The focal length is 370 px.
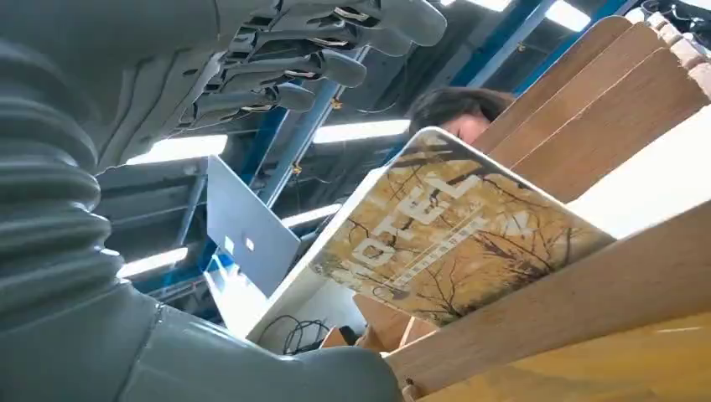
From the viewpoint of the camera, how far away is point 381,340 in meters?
0.222

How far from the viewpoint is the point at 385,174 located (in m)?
0.067
